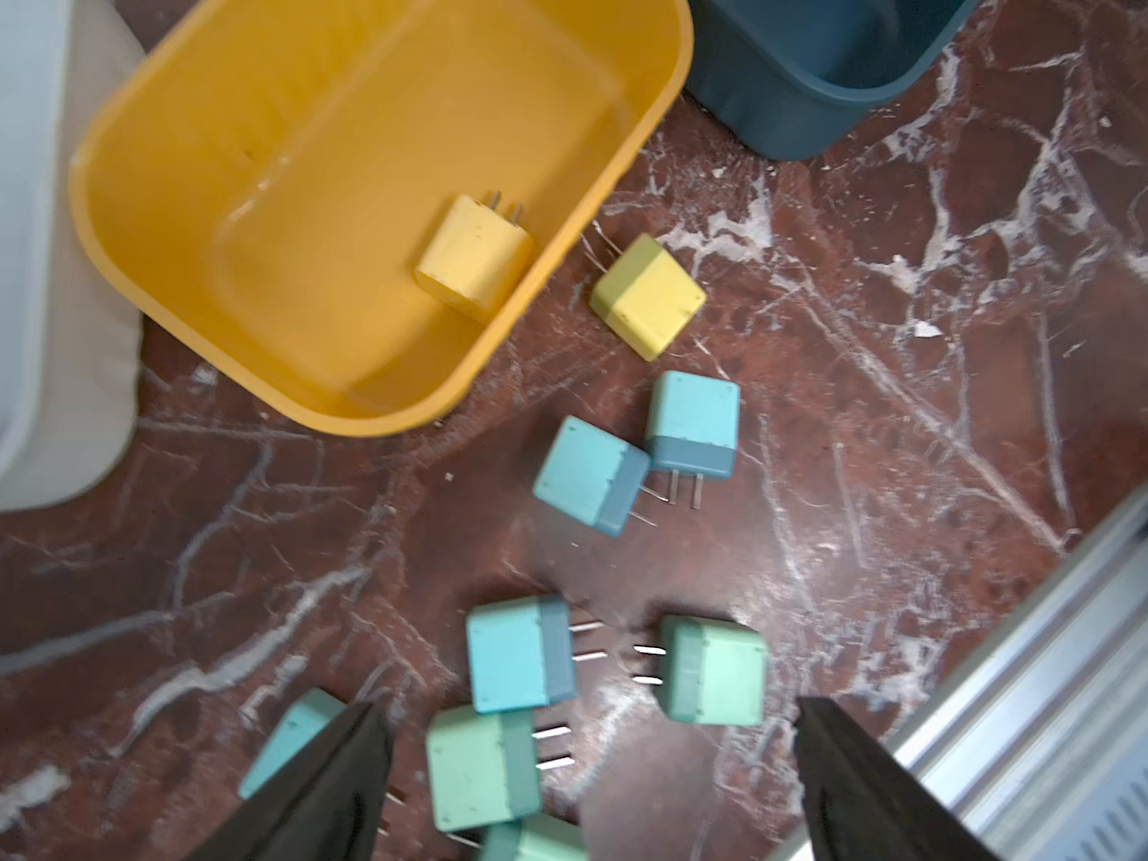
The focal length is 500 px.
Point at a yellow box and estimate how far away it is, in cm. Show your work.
Position in the image: (649, 299)
Opposite edges: (613, 265), (681, 329)
Span in pixels = √((681 − 613)² + (329 − 265)²) = 93 px
True span ≈ 4.5 cm
Distance from the camera = focal length × true span / span in pixels = 500 × 4.5 / 93 = 24.2 cm
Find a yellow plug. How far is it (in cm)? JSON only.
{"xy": [475, 258], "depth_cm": 23.3}
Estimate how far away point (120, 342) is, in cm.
21.8
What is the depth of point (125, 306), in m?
0.220
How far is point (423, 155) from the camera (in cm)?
26.2
